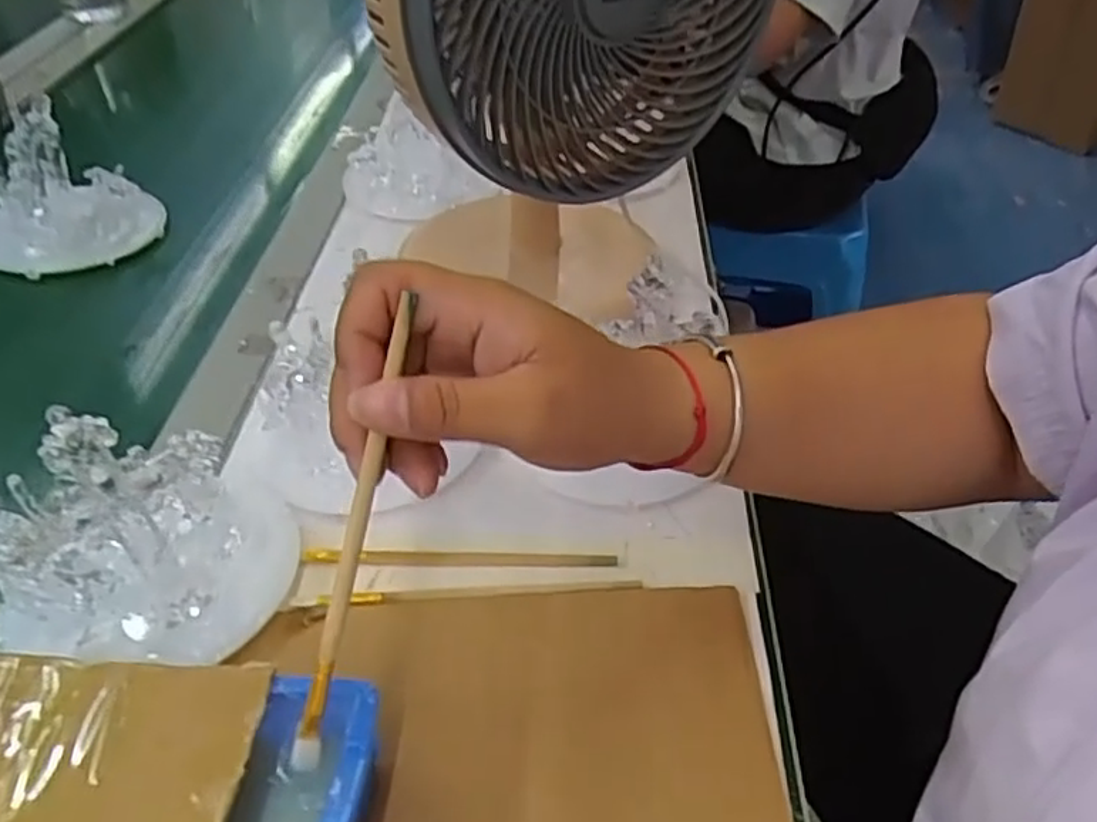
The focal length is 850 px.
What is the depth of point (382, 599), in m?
0.414
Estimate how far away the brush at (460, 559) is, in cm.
43.4
